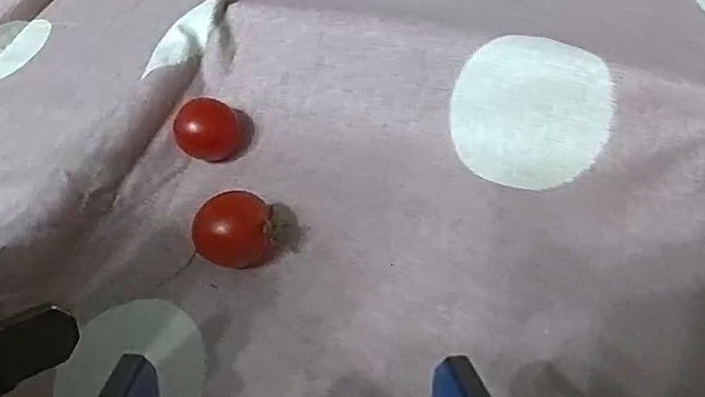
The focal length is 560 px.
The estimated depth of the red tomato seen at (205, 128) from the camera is 24 cm.
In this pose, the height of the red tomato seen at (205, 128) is 2 cm.
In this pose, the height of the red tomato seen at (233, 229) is 2 cm.
